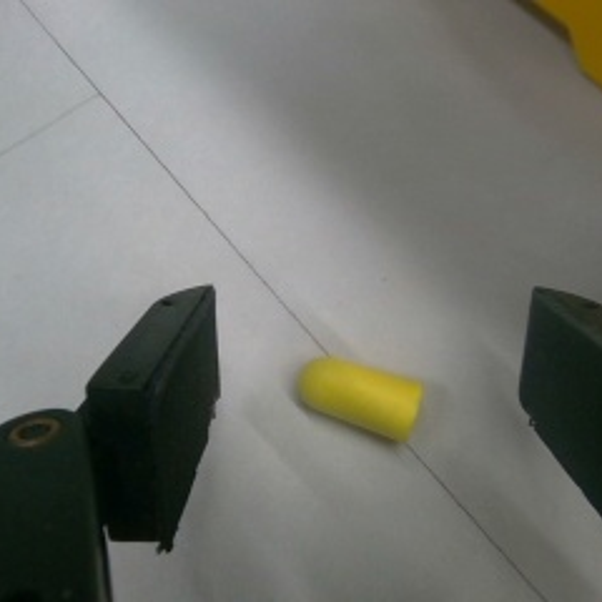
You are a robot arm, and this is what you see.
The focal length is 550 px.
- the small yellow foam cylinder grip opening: 11 mm
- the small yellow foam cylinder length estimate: 24 mm
